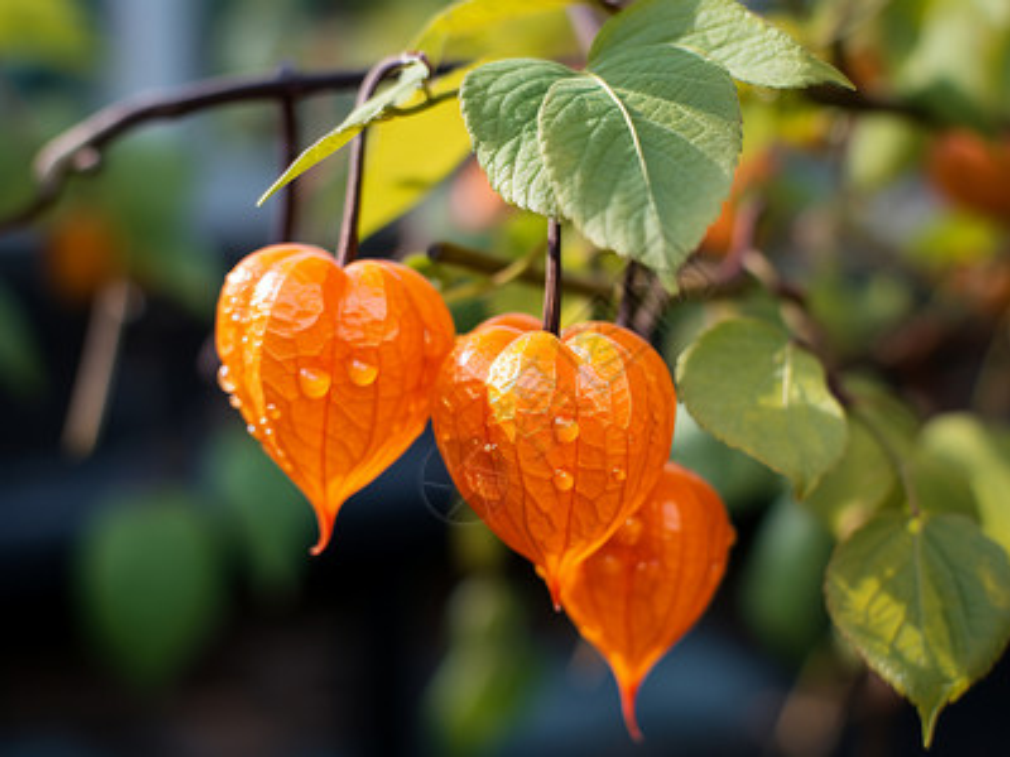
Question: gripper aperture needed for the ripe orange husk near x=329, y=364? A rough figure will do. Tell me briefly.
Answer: Around 40 mm, I'd say.

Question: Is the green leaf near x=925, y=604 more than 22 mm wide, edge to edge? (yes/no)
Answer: yes

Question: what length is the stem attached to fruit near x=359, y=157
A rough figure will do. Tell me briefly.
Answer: Maybe 37 mm.

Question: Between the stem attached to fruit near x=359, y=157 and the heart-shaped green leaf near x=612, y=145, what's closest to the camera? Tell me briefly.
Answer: The heart-shaped green leaf, it seems.

